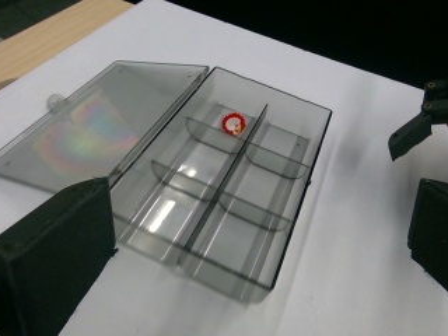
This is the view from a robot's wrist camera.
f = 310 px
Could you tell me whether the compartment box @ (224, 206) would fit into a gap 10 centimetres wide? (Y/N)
N.

